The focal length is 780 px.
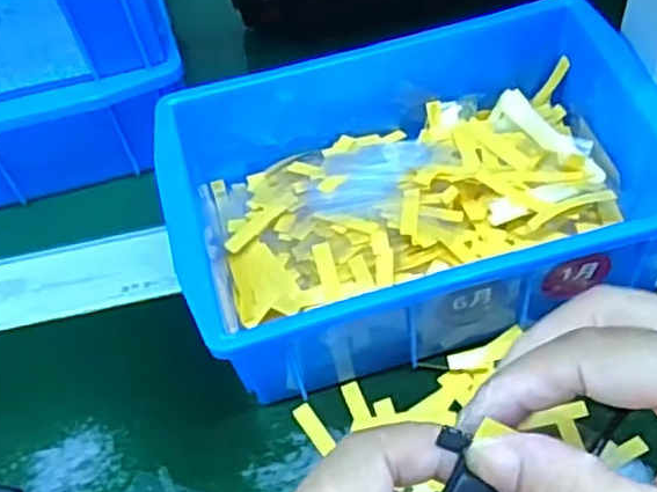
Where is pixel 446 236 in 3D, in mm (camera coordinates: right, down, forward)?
(51, -3, 331)

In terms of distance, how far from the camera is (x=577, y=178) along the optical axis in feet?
1.117

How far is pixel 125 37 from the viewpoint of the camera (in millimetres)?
354

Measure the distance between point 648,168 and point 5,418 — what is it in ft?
0.942

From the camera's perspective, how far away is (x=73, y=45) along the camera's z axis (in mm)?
354

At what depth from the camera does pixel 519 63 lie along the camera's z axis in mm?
380

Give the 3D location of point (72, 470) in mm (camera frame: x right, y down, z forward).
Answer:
(-102, 91, 317)

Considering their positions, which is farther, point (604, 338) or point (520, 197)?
point (520, 197)

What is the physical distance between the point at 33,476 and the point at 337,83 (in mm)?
216

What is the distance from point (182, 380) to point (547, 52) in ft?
0.746

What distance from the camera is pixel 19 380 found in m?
0.346

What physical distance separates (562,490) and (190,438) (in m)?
0.185

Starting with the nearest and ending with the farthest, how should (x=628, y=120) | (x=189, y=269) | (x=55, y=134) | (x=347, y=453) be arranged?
(x=347, y=453) < (x=189, y=269) < (x=628, y=120) < (x=55, y=134)

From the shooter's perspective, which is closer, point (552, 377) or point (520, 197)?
point (552, 377)

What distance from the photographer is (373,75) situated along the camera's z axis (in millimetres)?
377

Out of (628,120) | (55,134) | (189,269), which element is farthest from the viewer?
(55,134)

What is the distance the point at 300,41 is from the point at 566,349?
1.150 ft

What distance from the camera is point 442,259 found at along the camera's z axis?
329mm

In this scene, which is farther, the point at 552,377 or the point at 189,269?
the point at 189,269

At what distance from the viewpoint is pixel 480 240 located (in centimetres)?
33.1

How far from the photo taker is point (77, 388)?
1.123 feet

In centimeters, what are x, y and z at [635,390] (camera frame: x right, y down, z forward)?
(7.2, 3.4, 17.6)

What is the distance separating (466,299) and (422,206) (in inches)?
2.37
